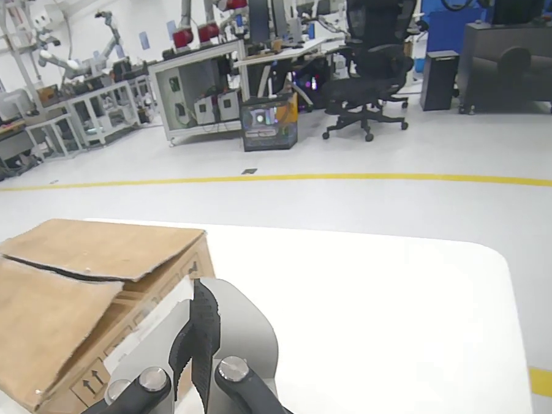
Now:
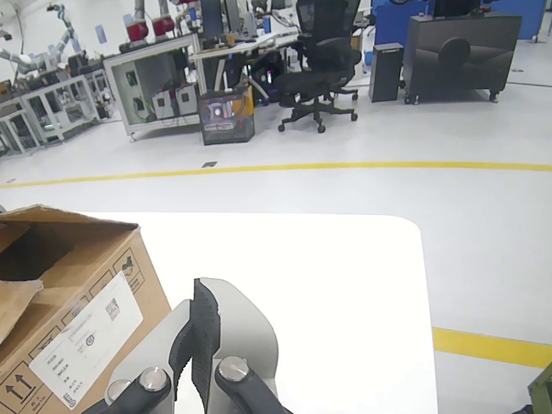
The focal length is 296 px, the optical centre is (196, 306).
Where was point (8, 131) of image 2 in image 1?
[53, 134]
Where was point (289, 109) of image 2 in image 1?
[334, 117]
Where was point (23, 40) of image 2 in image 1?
[71, 46]
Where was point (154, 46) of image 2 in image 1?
[199, 52]
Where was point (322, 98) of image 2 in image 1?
[370, 106]
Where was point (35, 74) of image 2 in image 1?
[81, 79]
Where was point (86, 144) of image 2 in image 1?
[126, 148]
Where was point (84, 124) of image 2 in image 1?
[125, 129]
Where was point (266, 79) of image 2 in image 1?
[310, 85]
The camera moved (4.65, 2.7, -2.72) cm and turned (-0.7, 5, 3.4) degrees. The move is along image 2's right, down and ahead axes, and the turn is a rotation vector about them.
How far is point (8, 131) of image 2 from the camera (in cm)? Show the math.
Same point in image 1: (53, 134)
Lens distortion: too large to triangulate
Depth ≈ 421.3 cm
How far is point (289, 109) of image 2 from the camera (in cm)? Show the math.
Same point in image 1: (334, 117)
Lens distortion: too large to triangulate
Depth ≈ 308.1 cm
